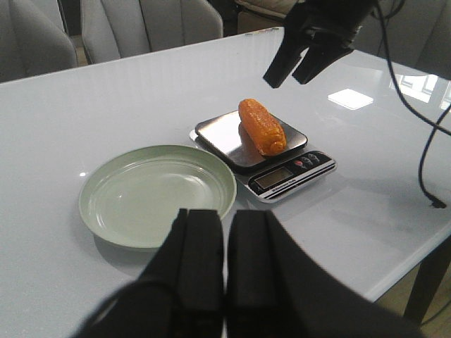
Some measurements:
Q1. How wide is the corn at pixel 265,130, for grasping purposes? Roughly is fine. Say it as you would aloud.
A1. Forty-three millimetres

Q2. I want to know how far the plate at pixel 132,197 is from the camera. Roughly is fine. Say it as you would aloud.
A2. Four hundred fifty-nine millimetres

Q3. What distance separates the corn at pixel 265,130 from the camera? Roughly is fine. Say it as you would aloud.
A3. Four hundred seventy-one millimetres

